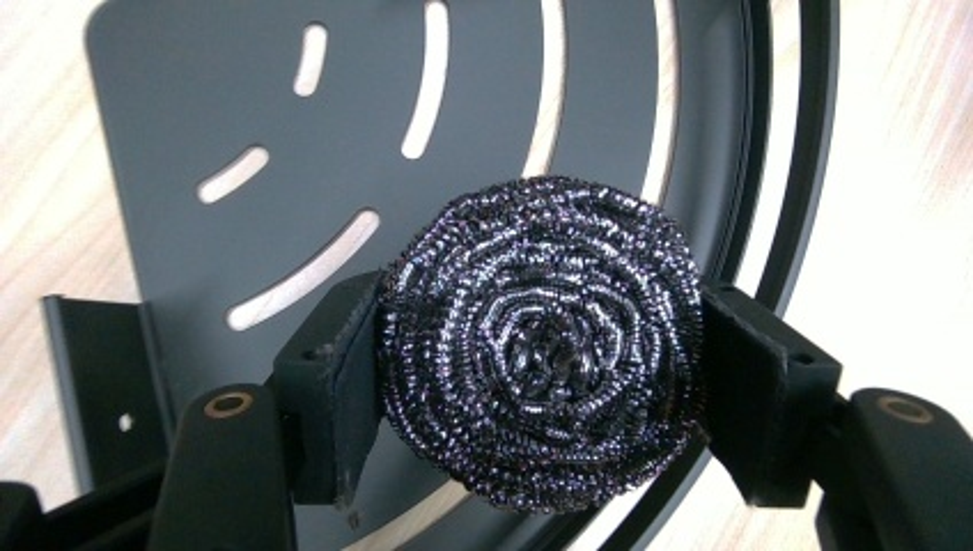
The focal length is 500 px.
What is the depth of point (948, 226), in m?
0.180
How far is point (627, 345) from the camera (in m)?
0.082
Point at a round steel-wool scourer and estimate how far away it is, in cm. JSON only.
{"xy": [542, 317], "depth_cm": 8.1}
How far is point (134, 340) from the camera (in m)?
0.143
